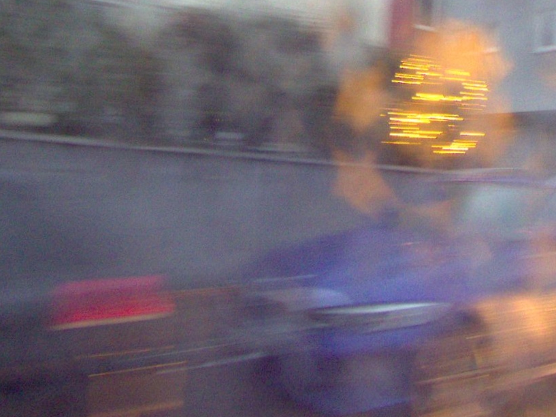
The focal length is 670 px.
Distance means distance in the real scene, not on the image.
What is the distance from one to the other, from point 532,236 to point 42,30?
4.26 m

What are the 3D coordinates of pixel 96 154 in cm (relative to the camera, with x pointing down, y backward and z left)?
(-48, -606, 165)

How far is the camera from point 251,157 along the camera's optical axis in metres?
7.07

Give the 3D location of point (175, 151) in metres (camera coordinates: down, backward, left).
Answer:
(-0.54, -6.52, 1.01)

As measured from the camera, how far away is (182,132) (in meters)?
7.00

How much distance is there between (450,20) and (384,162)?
54.6 ft

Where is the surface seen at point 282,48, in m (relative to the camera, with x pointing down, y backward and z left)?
(-1.65, -7.08, -0.04)

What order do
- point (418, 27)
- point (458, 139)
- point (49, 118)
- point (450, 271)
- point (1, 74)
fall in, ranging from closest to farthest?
point (450, 271) → point (1, 74) → point (49, 118) → point (458, 139) → point (418, 27)

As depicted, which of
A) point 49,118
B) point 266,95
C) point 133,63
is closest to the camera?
point 49,118

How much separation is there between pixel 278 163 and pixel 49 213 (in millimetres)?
4602

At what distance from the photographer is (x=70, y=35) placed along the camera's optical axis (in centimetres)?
586

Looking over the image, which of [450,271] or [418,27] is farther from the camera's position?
[418,27]

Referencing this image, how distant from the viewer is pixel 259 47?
22.6 ft

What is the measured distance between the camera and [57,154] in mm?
5863

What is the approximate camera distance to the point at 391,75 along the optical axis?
784 cm

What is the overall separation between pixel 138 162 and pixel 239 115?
1.25 metres

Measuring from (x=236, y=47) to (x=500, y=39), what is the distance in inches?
639

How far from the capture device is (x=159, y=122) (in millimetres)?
6740

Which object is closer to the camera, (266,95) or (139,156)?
(139,156)

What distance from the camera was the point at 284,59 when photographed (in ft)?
23.0

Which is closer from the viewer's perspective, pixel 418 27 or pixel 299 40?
pixel 299 40

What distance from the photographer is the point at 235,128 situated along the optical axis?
7187 mm

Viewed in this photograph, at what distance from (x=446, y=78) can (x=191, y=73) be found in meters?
3.70
